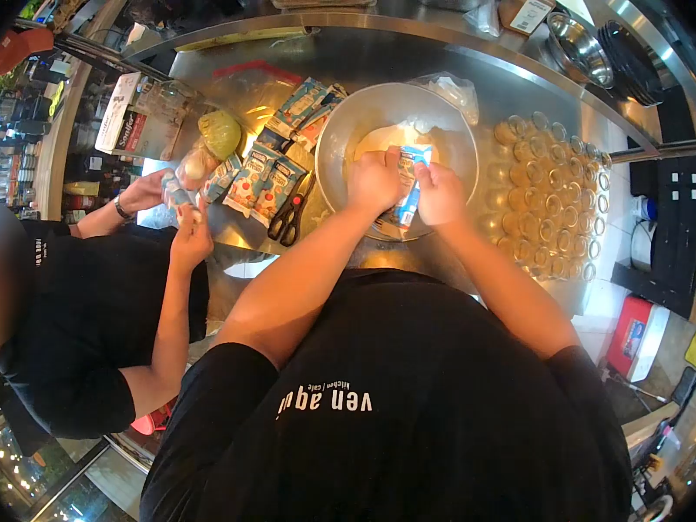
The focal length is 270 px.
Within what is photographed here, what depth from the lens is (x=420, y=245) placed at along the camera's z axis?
2.048 feet

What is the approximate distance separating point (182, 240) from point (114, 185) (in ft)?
5.31

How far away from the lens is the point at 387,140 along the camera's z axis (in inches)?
22.37

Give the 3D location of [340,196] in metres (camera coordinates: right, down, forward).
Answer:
(-0.015, -0.135, 0.549)

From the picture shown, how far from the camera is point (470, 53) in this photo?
0.51 meters

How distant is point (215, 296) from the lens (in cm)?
68.6

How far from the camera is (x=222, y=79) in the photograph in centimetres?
60.4

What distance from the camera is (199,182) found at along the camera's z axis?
0.61m

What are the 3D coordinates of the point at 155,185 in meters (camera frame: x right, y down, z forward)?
(-0.418, -0.166, 0.456)

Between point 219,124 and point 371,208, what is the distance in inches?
18.96

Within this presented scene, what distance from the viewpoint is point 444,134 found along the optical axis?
0.52 meters

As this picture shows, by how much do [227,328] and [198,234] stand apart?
0.22 metres

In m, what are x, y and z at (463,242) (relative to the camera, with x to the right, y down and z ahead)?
(0.167, -0.027, 0.364)

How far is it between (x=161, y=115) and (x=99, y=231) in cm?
35.7

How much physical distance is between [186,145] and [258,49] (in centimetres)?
37.0

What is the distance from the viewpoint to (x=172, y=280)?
424 mm

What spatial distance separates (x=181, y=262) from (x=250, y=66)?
0.60 meters

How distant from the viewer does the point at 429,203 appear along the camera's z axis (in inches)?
15.09
